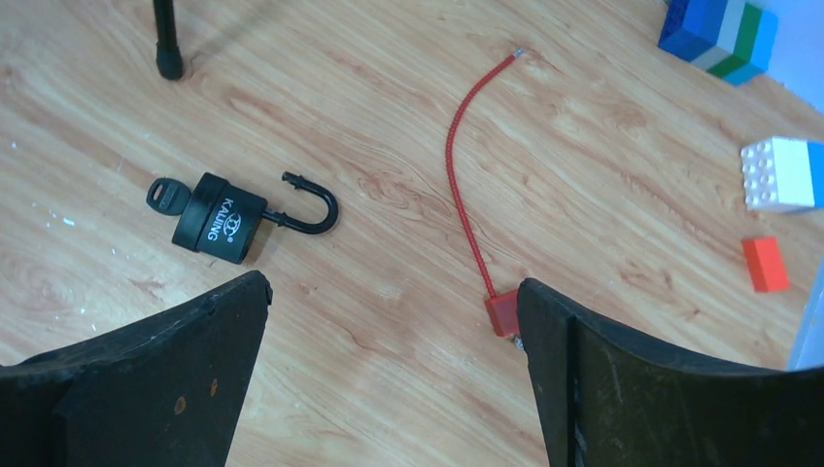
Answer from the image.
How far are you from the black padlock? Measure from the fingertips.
roughly 7.7 inches
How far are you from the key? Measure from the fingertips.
roughly 9.0 inches
